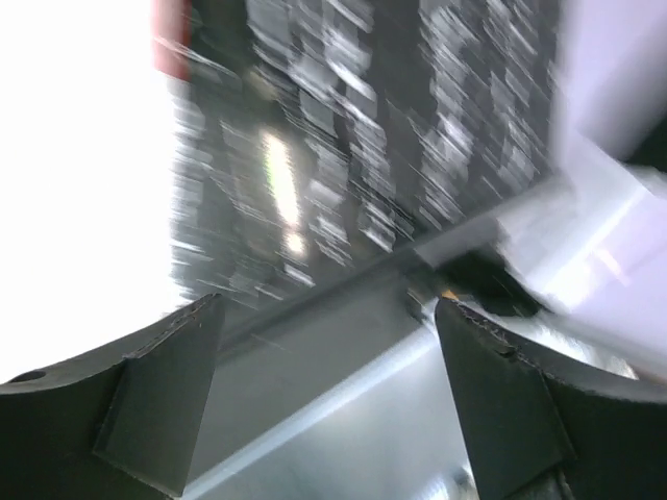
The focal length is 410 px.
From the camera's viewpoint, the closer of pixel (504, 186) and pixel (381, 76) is pixel (381, 76).
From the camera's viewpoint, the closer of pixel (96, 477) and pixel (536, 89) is pixel (96, 477).
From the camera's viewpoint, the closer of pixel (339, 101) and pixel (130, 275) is pixel (130, 275).
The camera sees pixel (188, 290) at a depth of 33.3 cm.
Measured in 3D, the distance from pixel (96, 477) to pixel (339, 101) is 34.8 cm.
